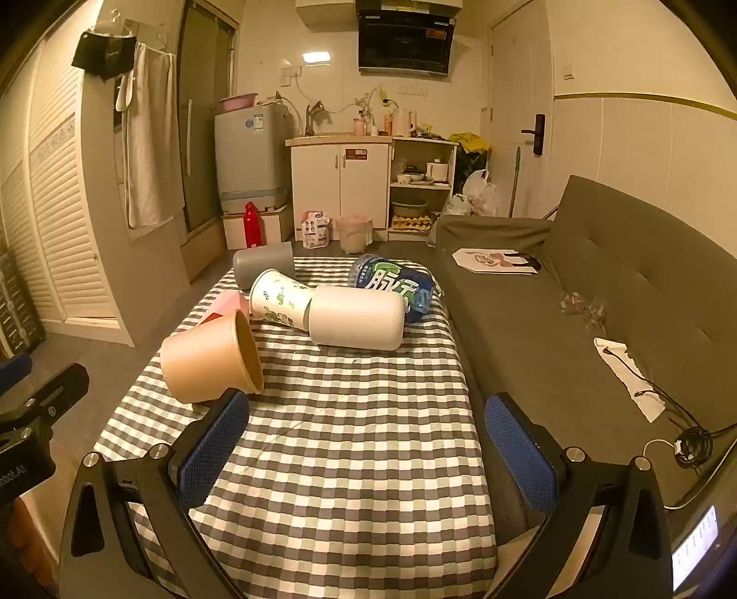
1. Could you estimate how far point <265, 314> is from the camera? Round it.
Measured from the camera, point <265, 314> is 0.35 metres away.
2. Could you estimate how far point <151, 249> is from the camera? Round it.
Measured from the camera, point <151, 249> is 1.11 metres away.
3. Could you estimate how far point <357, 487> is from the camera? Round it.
Measured from the camera, point <357, 487> is 0.19 metres away.
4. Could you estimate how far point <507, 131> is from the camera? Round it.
Measured from the camera, point <507, 131> is 1.53 metres away.
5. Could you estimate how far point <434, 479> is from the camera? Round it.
Measured from the camera, point <434, 479> is 0.20 metres away.
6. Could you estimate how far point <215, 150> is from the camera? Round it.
Measured from the camera, point <215, 150> is 1.58 metres away.
